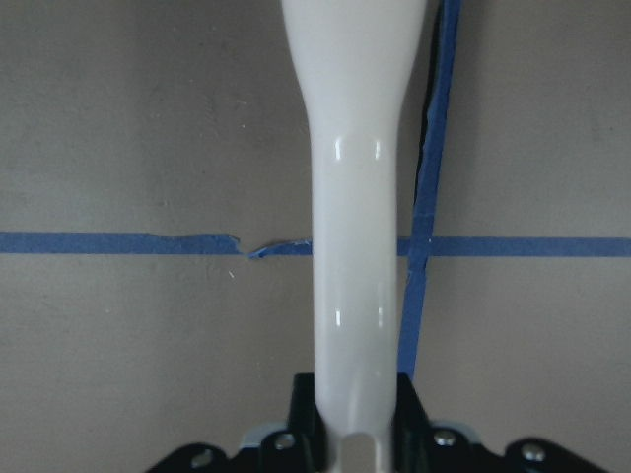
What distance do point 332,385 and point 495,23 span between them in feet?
0.498

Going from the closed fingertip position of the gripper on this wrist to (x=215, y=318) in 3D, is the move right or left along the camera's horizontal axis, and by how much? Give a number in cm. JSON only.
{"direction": "left", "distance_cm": 6.1}

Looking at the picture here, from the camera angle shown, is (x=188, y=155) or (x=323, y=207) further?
(x=188, y=155)

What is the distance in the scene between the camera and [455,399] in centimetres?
24.5

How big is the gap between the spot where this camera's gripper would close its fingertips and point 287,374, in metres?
0.079

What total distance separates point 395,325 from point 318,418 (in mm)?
35

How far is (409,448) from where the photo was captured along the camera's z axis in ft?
0.406

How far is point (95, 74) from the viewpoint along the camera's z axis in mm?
177

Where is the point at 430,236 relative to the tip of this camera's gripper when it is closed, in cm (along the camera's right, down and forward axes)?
(3.9, -5.8, 5.1)

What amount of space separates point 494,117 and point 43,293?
0.704 feet

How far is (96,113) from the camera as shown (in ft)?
0.598

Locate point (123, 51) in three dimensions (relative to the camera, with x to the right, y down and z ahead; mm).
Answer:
(-76, -70, 175)

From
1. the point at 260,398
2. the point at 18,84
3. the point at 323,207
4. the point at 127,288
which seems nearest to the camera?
the point at 323,207

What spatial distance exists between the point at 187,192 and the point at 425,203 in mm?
104

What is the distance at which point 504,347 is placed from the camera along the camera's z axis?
23.5cm

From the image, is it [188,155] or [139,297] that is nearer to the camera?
[188,155]

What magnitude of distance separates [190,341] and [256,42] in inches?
5.49

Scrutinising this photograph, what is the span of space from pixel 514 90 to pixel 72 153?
185 millimetres

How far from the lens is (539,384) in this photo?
245mm

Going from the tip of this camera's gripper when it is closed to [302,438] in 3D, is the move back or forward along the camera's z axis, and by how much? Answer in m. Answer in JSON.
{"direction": "back", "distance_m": 0.044}

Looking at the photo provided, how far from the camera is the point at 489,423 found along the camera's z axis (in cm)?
25.2

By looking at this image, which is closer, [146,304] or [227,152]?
[227,152]

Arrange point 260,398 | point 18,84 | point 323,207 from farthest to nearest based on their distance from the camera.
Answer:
1. point 260,398
2. point 18,84
3. point 323,207

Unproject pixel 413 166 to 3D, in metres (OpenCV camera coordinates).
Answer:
(0.040, -0.029, 0.198)

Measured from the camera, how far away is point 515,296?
0.738 ft

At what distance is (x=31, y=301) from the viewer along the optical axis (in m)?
0.208

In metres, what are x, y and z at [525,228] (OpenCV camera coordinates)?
(0.095, -0.002, 0.212)
